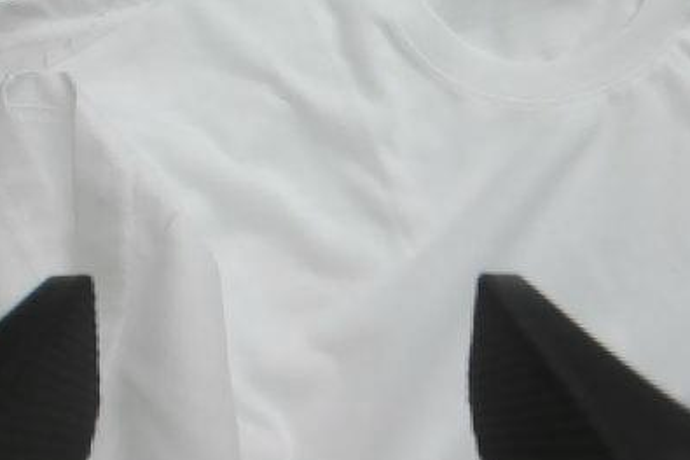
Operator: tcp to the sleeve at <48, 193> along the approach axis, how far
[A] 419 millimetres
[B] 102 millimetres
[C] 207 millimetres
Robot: [C] 207 millimetres
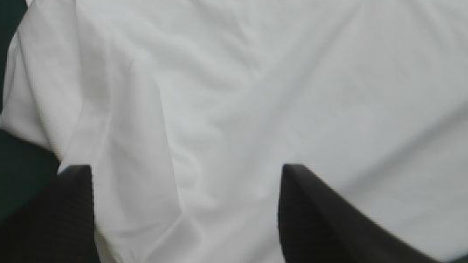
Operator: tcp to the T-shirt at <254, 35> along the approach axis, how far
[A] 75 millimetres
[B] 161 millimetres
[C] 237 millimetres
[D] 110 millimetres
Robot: [C] 237 millimetres
